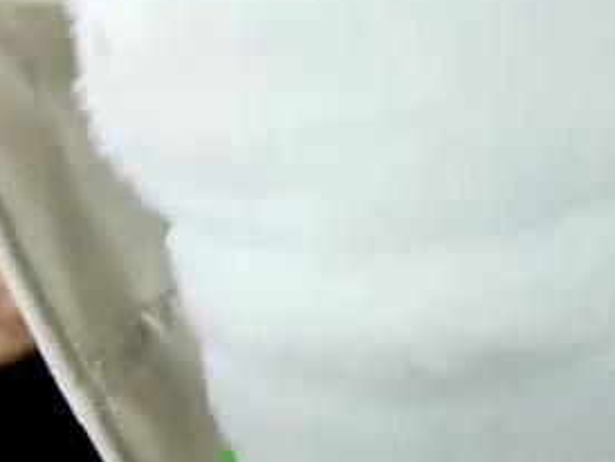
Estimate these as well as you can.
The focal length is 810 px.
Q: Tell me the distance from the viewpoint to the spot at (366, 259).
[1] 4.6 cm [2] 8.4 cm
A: 2
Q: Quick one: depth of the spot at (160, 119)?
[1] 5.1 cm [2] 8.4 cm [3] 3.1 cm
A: 2
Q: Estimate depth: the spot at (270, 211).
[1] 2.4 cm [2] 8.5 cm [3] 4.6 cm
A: 2
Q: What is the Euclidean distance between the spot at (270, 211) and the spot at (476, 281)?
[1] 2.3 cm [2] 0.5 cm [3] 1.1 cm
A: 1
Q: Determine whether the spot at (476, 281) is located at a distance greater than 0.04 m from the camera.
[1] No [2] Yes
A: 2
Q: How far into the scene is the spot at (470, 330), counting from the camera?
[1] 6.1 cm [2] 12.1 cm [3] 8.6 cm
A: 3
